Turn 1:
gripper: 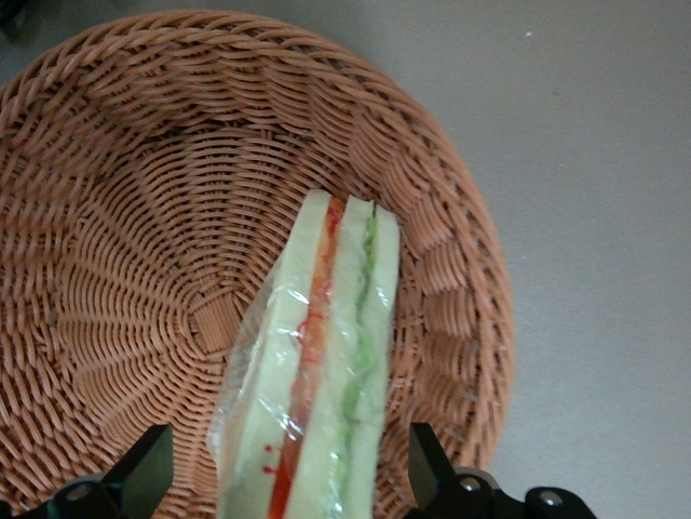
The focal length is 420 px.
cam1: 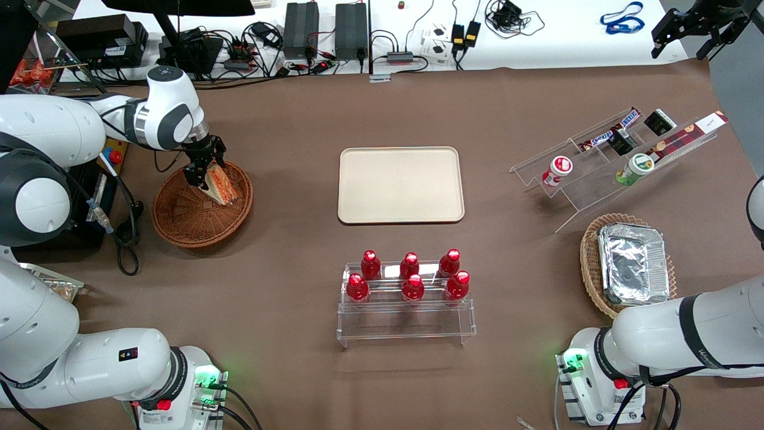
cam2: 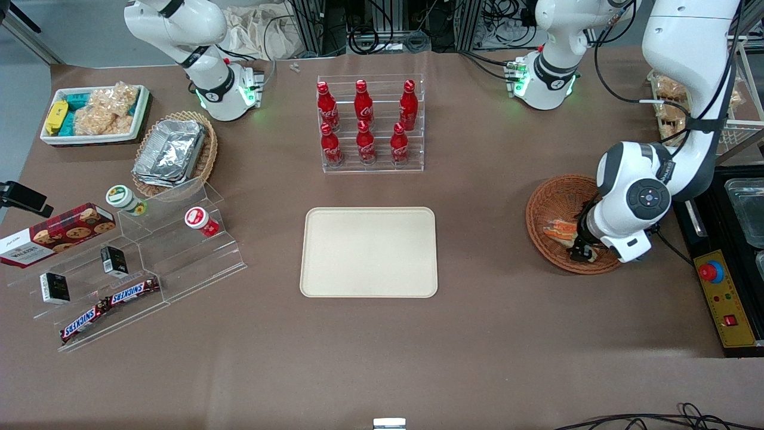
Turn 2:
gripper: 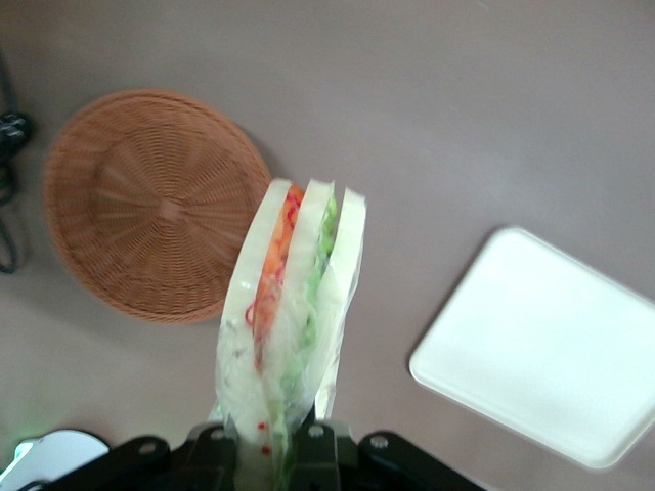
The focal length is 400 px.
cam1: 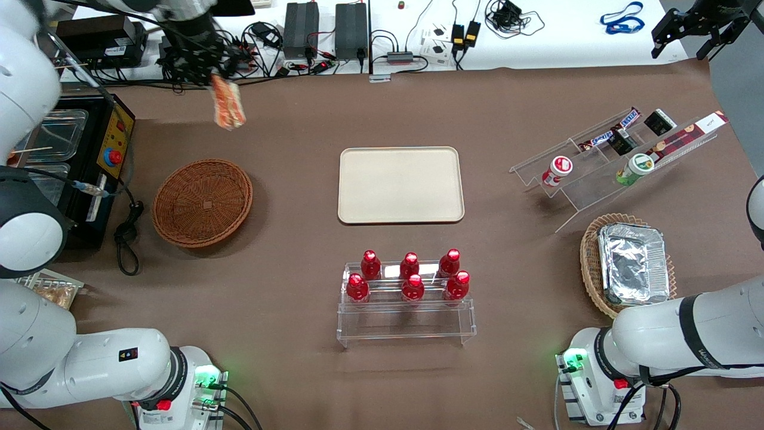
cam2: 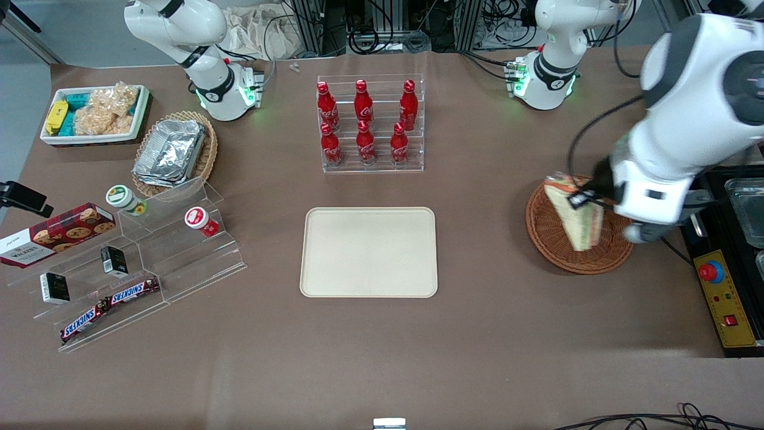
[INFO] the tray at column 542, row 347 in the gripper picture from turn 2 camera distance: 578 mm.
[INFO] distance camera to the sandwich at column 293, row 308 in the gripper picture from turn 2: 125 mm.
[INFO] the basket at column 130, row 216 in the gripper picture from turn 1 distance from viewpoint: 226 mm.
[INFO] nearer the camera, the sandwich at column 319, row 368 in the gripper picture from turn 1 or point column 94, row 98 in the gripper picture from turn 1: The sandwich at column 319, row 368 in the gripper picture from turn 1.
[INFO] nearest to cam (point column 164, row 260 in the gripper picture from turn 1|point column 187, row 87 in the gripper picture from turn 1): Point column 187, row 87 in the gripper picture from turn 1.
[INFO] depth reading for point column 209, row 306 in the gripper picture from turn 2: 515 mm.
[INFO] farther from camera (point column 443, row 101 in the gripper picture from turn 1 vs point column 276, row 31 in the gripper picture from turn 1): Point column 443, row 101 in the gripper picture from turn 1.
